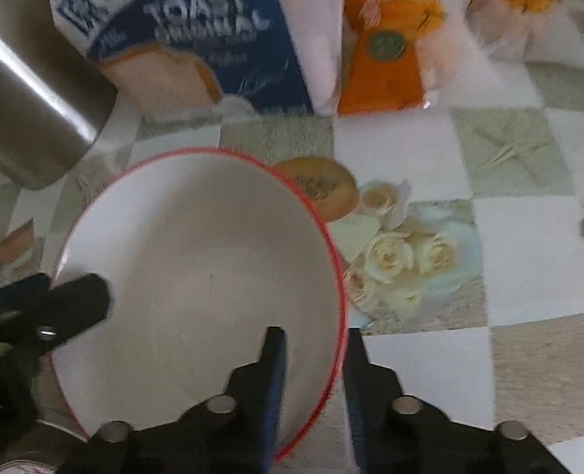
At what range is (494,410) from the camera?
12.3cm

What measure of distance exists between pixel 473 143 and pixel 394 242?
7.3cm

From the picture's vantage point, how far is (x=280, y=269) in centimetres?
14.1

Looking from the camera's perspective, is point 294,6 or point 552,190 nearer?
point 294,6

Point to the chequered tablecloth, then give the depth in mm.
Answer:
(534, 299), 135 mm

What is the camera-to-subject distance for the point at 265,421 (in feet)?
0.242

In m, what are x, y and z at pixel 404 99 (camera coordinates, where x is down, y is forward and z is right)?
(-0.072, 0.169, 0.058)

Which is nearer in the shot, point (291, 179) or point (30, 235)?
point (291, 179)

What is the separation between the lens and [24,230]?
0.220 meters

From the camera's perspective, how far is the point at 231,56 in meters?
0.148

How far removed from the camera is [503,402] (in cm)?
12.3

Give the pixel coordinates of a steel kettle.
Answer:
[4,69]

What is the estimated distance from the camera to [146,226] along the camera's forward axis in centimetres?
14.0

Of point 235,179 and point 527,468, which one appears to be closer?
point 527,468

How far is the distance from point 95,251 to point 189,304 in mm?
50

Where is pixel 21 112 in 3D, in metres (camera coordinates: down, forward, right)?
(-0.084, 0.175, -0.183)

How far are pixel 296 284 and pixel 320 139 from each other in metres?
0.088

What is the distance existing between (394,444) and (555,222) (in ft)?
0.482

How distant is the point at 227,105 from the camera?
0.613 ft
